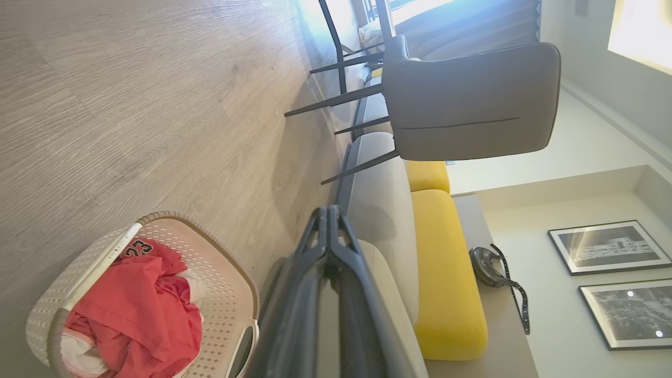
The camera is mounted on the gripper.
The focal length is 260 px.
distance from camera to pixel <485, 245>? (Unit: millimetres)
2086 millimetres.
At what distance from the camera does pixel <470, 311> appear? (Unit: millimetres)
1360 millimetres from the camera.
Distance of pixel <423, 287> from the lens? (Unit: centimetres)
Depth: 148.5 centimetres.
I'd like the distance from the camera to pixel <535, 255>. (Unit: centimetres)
It's roughly 223.6 centimetres from the lens.
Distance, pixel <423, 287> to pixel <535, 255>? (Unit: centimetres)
They're about 148.4 centimetres apart.
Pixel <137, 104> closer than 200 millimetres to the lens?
no
